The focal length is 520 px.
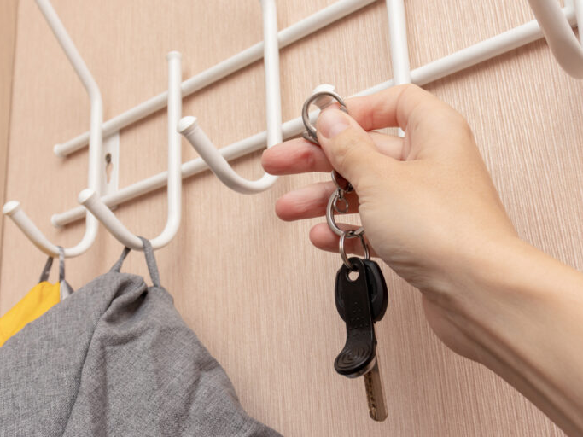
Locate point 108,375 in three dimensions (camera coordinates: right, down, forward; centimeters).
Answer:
(-15, 13, 42)

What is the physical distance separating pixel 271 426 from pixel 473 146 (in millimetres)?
325

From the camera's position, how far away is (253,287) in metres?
0.53

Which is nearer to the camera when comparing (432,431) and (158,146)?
(432,431)

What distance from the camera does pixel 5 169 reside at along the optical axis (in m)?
0.87

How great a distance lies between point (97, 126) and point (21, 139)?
0.25m

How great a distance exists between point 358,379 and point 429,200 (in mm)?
226

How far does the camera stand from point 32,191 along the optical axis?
2.68 feet

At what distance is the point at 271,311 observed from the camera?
513mm

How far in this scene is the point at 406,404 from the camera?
0.42 metres

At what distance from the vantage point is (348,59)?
51cm

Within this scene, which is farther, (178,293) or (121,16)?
(121,16)

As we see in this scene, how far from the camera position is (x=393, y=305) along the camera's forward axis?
44cm

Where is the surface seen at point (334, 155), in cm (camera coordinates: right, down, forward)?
(3, -4, 33)

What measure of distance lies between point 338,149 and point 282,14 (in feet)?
1.04

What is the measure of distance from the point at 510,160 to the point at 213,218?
32 centimetres

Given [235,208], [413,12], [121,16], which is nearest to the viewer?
[413,12]

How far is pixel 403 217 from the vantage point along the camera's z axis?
281mm

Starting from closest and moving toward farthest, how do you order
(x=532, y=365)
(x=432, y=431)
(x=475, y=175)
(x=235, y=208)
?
(x=532, y=365)
(x=475, y=175)
(x=432, y=431)
(x=235, y=208)

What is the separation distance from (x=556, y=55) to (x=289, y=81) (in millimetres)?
288

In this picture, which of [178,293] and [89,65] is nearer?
[178,293]

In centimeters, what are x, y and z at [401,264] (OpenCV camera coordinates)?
(6, 3, 29)

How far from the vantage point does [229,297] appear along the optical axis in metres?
0.55
